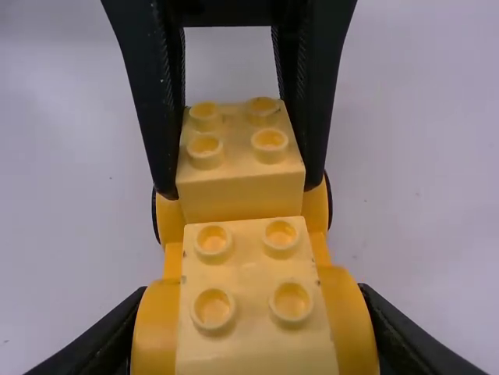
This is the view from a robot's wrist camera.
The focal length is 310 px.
- up/down move to align with the raised block at pixel <242, 164> (tool frame): 4.2 centimeters up.
- the raised block at pixel <242, 164> lateral offset relative to the gripper: 0.3 centimeters left.
- forward reach from the jaw tips to the raised block at pixel <242, 164>: 0.9 centimeters.
